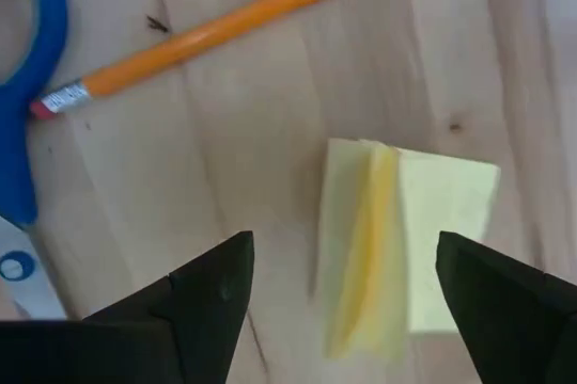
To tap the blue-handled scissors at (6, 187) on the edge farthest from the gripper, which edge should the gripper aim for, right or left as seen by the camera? Left
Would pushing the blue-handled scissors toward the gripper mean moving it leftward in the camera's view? No
